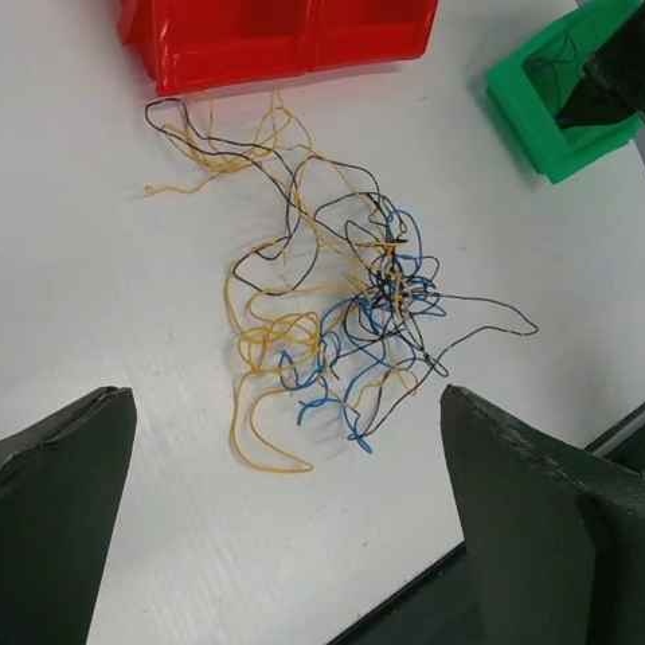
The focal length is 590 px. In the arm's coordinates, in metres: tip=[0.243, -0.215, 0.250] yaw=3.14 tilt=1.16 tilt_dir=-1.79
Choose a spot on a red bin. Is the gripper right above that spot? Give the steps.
Red bin: pixel (301, 43)
Where the gripper would land: (115, 438)
Gap right in the picture ≈ 0.099 m
Gap up in the picture ≈ 0.274 m
Picture right, in the arm's axes = (cos(yaw), sin(yaw)) = (cos(3.14), sin(3.14)) = (-1.000, 0.002)
Picture up, in the arm's axes = (-sin(yaw), cos(yaw)) = (-0.002, -1.000)
Move = gap right * picture right + gap up * picture up = 0.099 * (-1.000, 0.002) + 0.274 * (-0.002, -1.000) = (-0.100, -0.274) m
Goal = tip + move = (0.243, -0.215) + (-0.100, -0.274) = (0.143, -0.489) m
Length of the move = sqrt((-0.100)^2 + (-0.274)^2) = 0.292 m
Lined up (within 0.02 m)? 0.292 >= 0.02, so no
